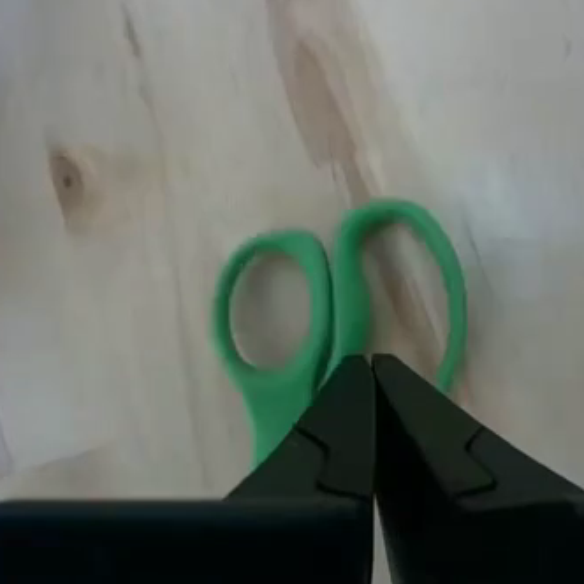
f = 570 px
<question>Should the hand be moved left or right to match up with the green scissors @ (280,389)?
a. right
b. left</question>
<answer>b</answer>
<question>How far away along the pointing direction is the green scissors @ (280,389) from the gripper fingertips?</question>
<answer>1.9 centimeters</answer>
